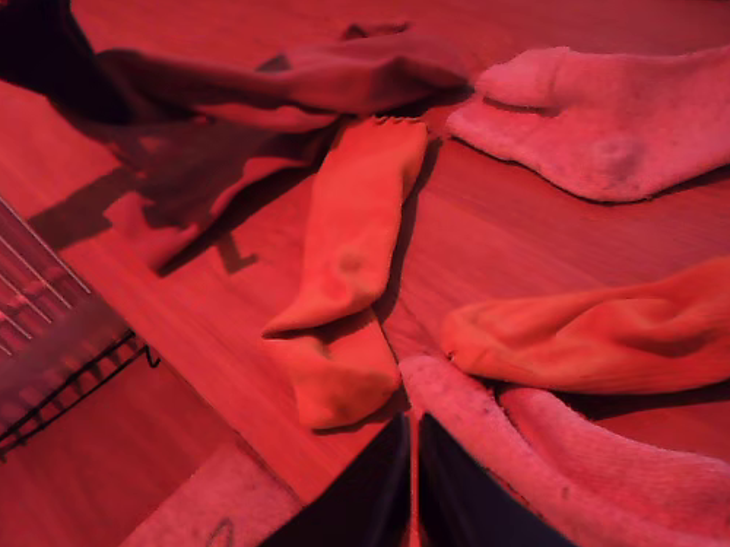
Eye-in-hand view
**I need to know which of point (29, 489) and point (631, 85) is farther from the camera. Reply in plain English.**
Farther: point (29, 489)

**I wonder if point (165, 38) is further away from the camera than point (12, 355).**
no

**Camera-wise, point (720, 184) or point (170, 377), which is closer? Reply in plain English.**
Point (720, 184), it seems.

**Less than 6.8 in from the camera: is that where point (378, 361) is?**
no

